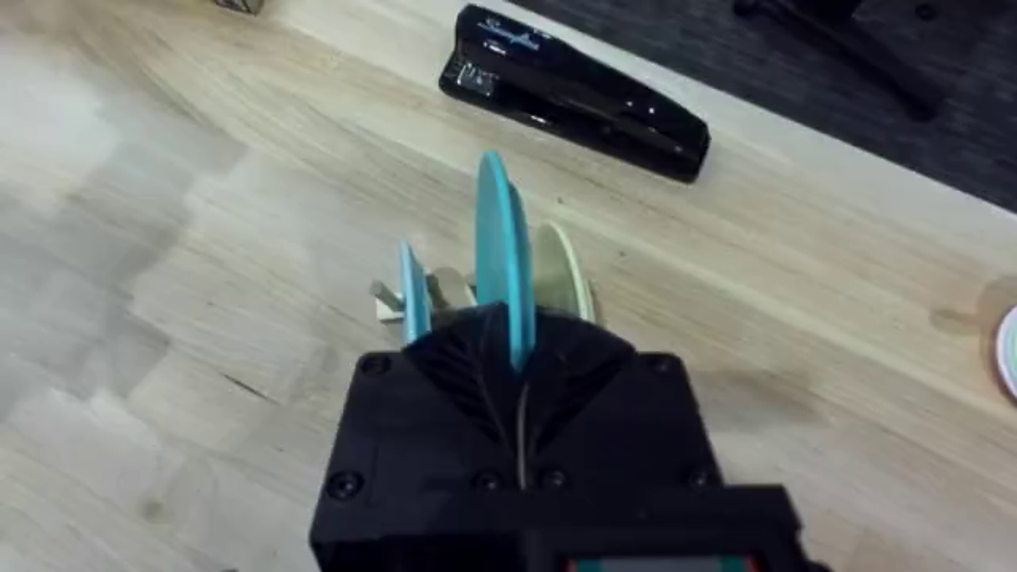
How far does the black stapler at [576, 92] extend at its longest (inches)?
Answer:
6.6 inches
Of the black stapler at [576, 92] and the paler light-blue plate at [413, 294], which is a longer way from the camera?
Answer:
the black stapler
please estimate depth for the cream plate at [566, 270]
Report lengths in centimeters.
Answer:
26.2 centimeters
